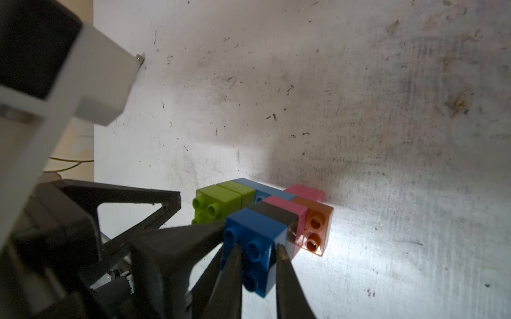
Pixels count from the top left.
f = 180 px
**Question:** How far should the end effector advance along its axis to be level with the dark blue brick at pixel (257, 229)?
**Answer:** About 0.006 metres.

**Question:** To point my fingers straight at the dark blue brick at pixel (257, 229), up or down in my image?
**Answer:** Up.

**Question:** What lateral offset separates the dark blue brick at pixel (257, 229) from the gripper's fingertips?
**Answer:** Left by 0.002 metres.

